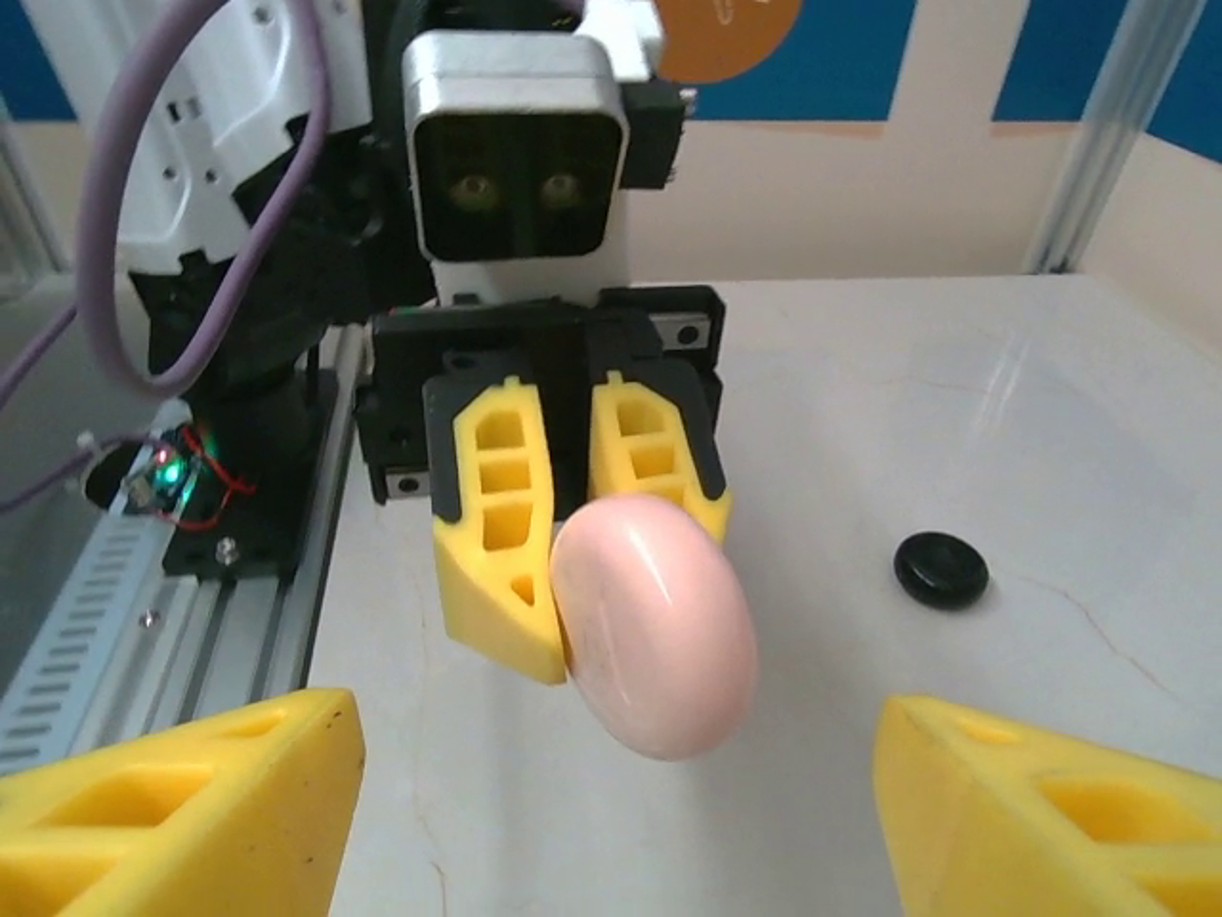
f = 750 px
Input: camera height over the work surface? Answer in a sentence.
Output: The camera is at 31.1 cm.
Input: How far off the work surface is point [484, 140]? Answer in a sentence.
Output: It's 26.9 cm up.
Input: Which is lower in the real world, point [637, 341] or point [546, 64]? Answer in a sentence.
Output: Point [637, 341] is lower.
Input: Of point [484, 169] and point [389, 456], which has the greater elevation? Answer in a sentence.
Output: It's point [484, 169].
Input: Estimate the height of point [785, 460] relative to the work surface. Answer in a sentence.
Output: It's 0.0 cm up.
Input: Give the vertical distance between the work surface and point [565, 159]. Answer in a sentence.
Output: Its height is 26.4 cm.
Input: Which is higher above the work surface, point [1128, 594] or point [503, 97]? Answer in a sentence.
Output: Point [503, 97] is higher.
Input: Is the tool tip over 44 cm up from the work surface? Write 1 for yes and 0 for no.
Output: 0
